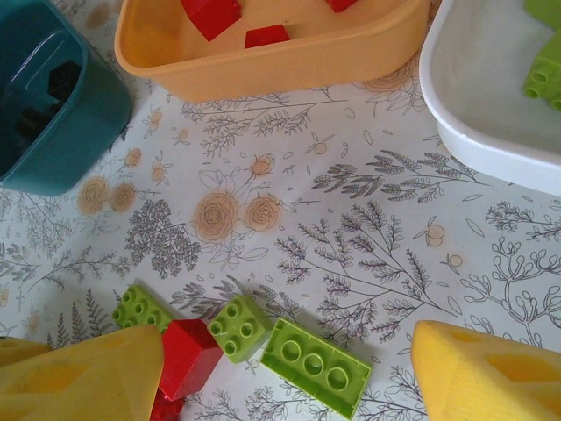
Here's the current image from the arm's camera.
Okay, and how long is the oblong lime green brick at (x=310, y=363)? About 6.3 cm.
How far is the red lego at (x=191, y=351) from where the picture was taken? About 21.6 cm.
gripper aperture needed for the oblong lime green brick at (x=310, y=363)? About 3.1 cm.
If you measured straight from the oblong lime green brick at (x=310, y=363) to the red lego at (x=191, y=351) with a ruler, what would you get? About 7.6 cm.
